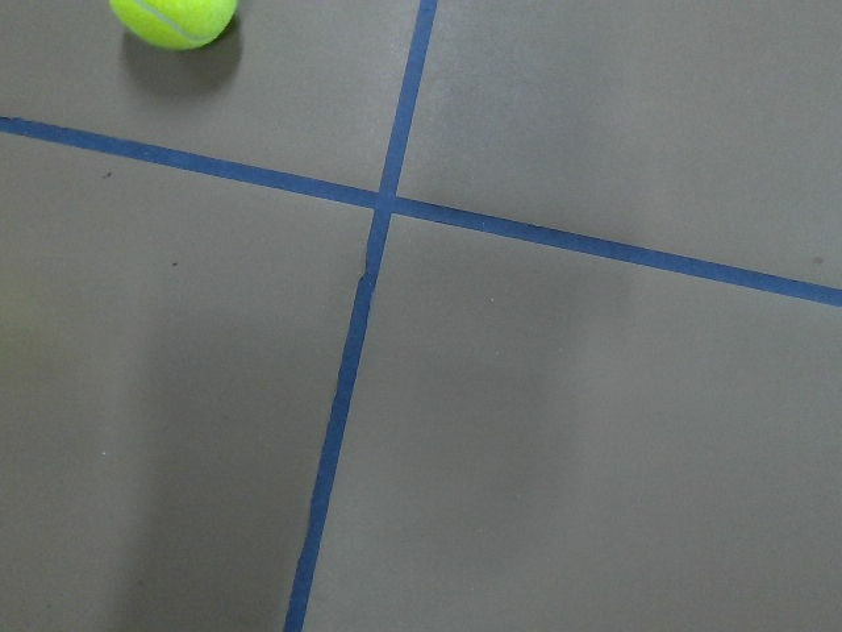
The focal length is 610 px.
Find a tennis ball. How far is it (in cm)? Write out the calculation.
Pixel: (176, 25)
Opposite edges: (124, 25), (226, 25)
Apparent span = 226 - 124 = 102 px
Real span: about 5.2 cm
Depth = focal length * real span / apparent span = 610 * 5.2 / 102 = 31.1 cm
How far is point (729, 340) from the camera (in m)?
0.356
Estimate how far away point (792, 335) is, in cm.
35.8
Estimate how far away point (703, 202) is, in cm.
36.2
